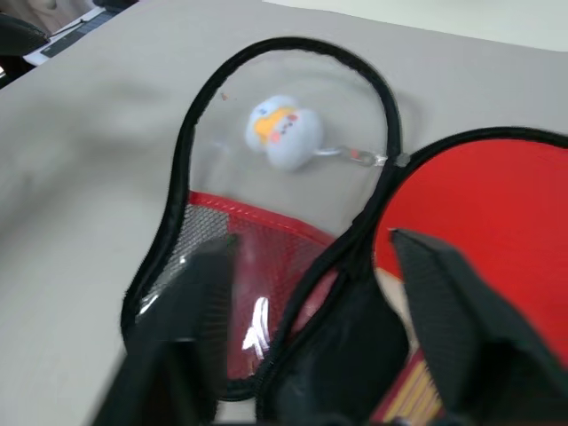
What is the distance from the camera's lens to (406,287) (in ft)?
0.309

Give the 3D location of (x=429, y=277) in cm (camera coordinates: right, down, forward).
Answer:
(3.4, 1.5, 8.0)

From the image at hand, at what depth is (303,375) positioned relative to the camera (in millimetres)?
197

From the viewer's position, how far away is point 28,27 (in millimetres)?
239

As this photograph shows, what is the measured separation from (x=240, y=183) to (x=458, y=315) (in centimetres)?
24.7

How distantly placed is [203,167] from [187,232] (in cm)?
8.1

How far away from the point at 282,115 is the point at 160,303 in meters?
0.231

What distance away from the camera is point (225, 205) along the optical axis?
261 millimetres

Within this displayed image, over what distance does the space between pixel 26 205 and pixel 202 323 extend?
37.1cm

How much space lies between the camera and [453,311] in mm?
70

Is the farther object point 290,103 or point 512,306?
point 290,103

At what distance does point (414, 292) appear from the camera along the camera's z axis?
3.49 inches

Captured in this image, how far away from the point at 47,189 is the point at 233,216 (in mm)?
227

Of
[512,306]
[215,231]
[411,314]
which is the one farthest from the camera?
[215,231]

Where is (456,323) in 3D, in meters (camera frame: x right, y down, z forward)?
(0.035, 0.022, 0.069)

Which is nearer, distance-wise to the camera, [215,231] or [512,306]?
[512,306]

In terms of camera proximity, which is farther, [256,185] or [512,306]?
[256,185]

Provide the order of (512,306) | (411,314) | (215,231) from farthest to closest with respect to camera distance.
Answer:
(215,231) > (411,314) > (512,306)

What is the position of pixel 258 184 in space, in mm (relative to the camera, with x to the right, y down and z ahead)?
(-17, -24, 295)

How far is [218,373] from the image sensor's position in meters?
0.074

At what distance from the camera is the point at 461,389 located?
2.68 inches

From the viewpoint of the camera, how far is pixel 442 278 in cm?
7.4

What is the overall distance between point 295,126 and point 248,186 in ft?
0.212
